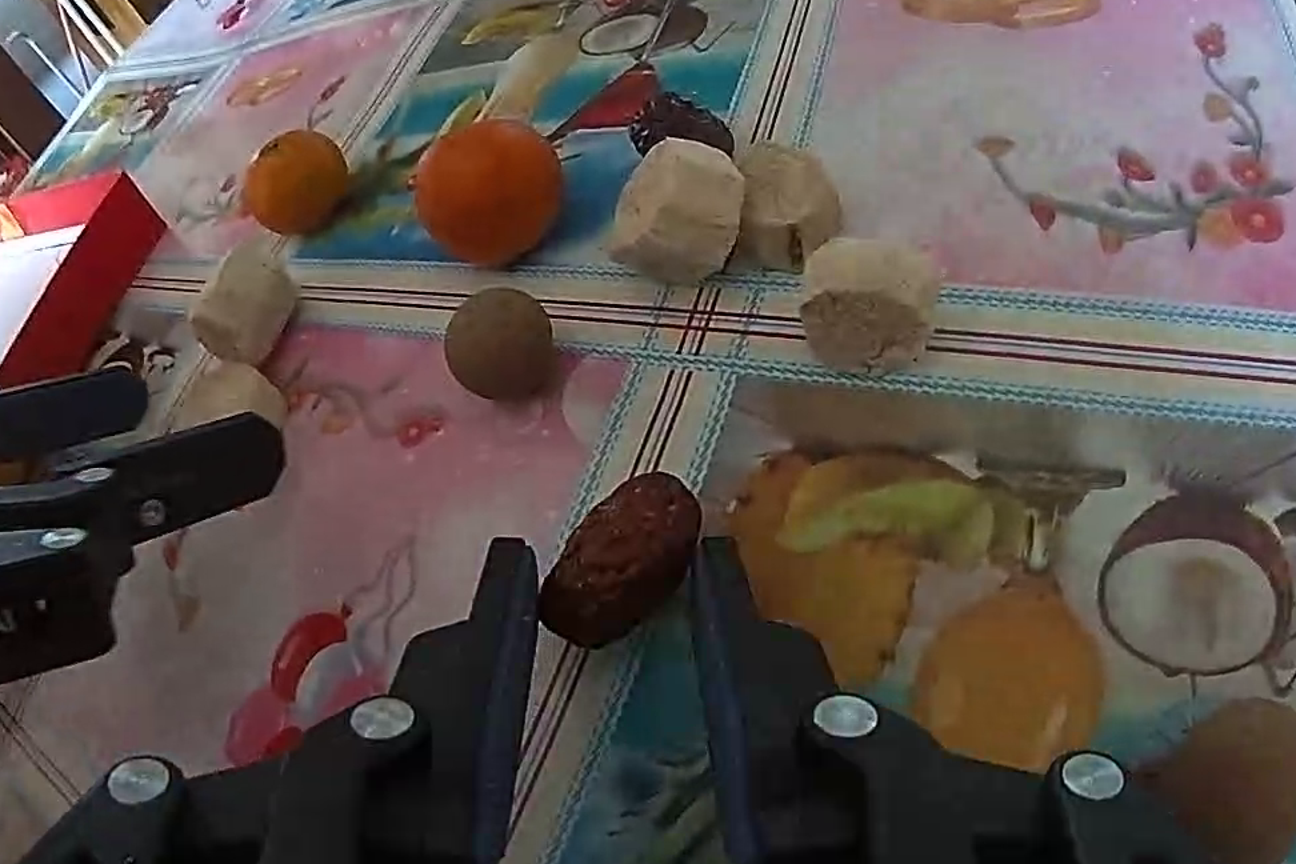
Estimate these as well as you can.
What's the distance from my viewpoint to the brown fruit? Roughly 7.7 centimetres.
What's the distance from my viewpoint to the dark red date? Roughly 11.4 centimetres.
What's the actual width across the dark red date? Roughly 1.8 centimetres.
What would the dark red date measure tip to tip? Roughly 2.9 centimetres.
